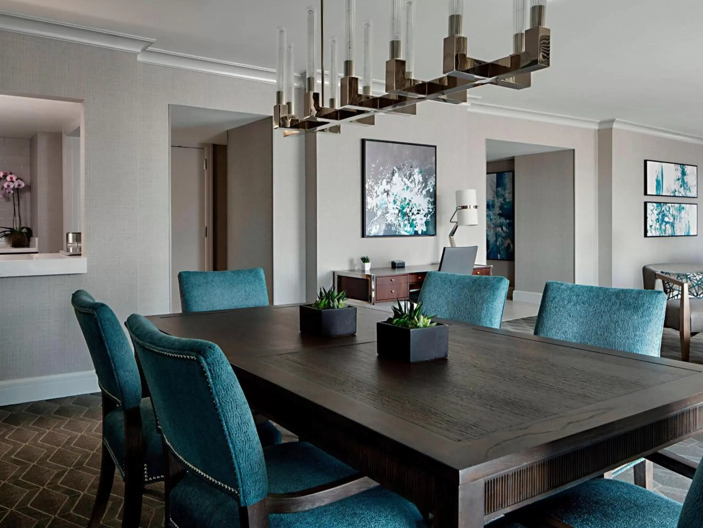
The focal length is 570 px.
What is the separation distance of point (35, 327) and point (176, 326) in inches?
78.6

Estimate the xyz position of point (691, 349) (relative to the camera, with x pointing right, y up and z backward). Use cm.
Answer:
(313, -78, -528)

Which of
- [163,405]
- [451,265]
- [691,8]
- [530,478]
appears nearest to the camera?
[530,478]

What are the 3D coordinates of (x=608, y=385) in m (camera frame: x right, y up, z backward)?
(0.65, -0.31, -1.45)

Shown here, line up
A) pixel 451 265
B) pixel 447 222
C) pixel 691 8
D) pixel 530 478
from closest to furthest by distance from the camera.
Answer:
1. pixel 530 478
2. pixel 691 8
3. pixel 451 265
4. pixel 447 222

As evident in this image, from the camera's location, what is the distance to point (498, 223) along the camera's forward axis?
8920 mm

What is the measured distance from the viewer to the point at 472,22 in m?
3.76

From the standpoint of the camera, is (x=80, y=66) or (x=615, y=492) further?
(x=80, y=66)

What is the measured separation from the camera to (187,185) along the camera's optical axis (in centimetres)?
642

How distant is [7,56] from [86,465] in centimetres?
262

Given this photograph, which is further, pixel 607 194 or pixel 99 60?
pixel 607 194

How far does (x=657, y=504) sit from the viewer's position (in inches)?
54.5

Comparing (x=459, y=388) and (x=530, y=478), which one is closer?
(x=530, y=478)

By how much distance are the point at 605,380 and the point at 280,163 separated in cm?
380

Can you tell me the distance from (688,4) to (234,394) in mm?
3721

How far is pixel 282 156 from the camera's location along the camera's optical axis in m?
4.90

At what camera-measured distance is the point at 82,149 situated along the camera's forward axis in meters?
3.93

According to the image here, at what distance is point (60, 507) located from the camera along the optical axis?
235 cm

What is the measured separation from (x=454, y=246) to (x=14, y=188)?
5289 mm

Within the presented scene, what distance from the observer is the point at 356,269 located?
5.15 meters

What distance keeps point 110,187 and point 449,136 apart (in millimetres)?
3285

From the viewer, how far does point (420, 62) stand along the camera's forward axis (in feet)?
15.2

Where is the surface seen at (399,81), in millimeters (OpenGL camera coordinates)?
(175, 671, -2104)
